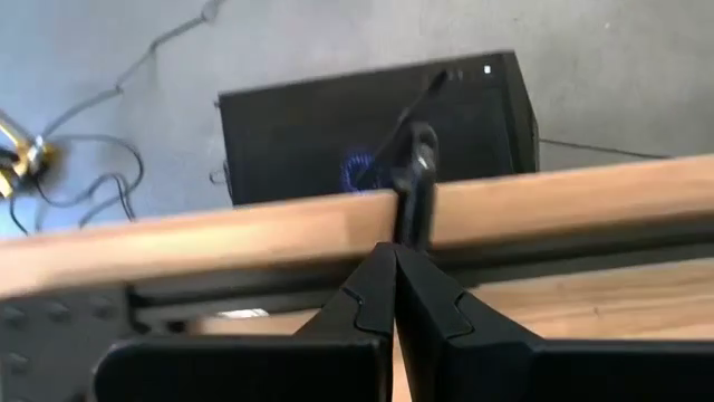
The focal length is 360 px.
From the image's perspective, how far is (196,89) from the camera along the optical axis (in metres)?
1.07

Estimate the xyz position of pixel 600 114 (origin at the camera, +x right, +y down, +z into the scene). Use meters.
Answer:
(0.697, -0.258, 1.032)

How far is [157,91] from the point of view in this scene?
107.4cm

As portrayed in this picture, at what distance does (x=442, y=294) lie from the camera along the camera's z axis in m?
0.07

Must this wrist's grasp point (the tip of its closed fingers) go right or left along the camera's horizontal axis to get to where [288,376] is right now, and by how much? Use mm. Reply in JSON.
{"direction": "left", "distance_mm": 17}

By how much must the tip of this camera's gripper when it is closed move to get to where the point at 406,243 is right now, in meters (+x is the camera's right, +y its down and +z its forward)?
(0.009, -0.003, 0.038)

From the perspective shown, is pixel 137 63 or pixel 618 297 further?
pixel 137 63

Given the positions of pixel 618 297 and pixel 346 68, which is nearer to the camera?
pixel 618 297

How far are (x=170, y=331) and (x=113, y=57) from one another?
123.2 cm

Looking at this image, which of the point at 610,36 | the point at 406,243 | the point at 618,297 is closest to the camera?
the point at 406,243

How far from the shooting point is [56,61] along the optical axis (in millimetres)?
1085

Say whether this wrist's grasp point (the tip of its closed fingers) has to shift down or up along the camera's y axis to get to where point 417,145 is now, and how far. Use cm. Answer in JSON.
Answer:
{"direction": "up", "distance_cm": 4.3}

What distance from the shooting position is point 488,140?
53.6cm

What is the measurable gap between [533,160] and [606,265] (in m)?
0.41

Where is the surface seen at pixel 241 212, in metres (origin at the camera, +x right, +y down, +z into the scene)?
(-0.059, 0.004, 0.182)

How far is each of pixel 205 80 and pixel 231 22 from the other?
0.19 meters

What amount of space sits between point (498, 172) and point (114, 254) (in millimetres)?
486

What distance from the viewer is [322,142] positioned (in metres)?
0.54

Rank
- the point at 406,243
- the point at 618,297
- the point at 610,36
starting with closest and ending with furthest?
the point at 406,243, the point at 618,297, the point at 610,36

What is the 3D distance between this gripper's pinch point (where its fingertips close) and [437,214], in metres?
0.07

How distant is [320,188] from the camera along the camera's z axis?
53.8cm

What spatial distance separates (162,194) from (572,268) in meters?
1.13

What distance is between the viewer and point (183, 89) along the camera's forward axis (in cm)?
107.2

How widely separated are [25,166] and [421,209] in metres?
1.39

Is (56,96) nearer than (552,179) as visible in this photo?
No

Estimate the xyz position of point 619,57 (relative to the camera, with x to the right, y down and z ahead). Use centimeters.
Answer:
(75.6, -42.5, 103.6)

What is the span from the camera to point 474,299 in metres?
0.07
